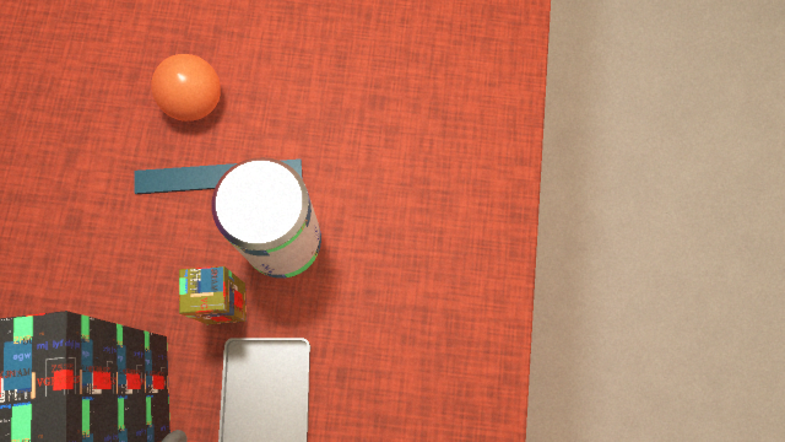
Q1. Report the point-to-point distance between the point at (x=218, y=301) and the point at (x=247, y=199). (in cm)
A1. 7.9

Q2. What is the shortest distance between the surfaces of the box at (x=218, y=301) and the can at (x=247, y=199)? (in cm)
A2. 1.5

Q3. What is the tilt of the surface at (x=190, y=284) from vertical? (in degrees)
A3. 90

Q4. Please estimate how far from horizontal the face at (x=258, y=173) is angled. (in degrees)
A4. 0

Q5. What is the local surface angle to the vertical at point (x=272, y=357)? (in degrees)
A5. 90

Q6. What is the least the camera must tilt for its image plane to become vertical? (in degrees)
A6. 75

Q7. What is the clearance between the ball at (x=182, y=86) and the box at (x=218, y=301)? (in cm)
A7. 14.1

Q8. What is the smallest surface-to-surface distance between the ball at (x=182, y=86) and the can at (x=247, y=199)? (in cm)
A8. 9.2

